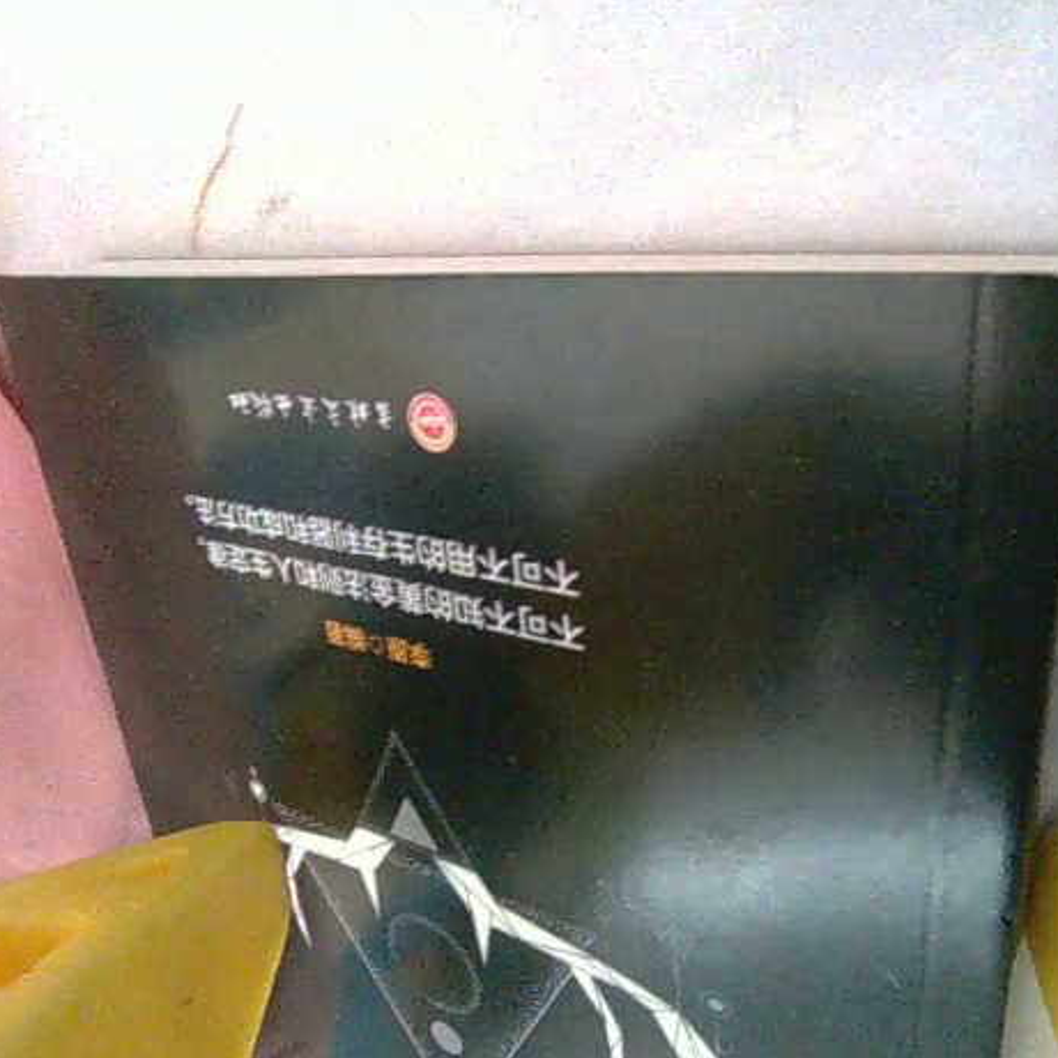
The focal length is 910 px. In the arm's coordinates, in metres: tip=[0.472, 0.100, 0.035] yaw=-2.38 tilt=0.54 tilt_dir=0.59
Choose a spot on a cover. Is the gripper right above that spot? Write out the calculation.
Cover: pixel (672, 684)
Spot straight below the gripper: (672, 850)
Offset right in the image ~ 0.000 m
Offset up in the image ~ 0.021 m
Image right, in the arm's axes = (cos(yaw), sin(yaw)) = (cos(-2.38), sin(-2.38)) = (-0.724, -0.690)
Image up, in the arm's axes = (-sin(yaw), cos(yaw)) = (0.690, -0.724)
Move = offset right * image right + offset up * image up = 0.000 * (-0.724, -0.690) + 0.021 * (0.690, -0.724) = (0.014, -0.015) m
New position = tip + move = (0.472, 0.100) + (0.014, -0.015) = (0.486, 0.085) m
Length of the move = sqrt(0.014**2 + (-0.015)**2) = 0.021 m
Lined up (within 0.02 m)? 0.021 >= 0.02, so no
